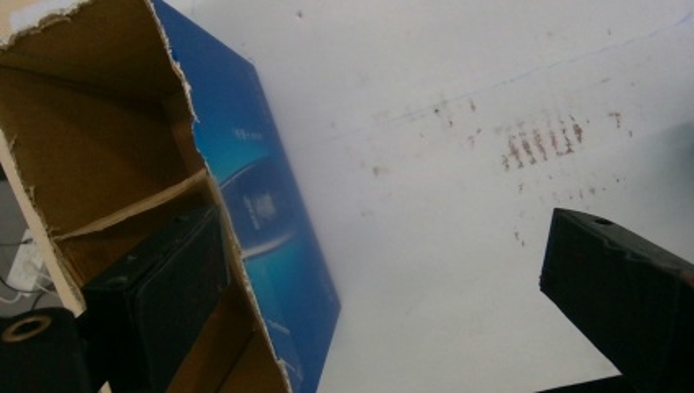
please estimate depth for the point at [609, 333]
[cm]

7.5 cm

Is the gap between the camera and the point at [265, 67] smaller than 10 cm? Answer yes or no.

no

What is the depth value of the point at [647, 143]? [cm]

30.7 cm

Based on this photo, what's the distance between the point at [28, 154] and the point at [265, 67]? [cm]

19.3 cm

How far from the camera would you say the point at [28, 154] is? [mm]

190 mm

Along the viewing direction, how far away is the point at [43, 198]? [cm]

19.1 cm

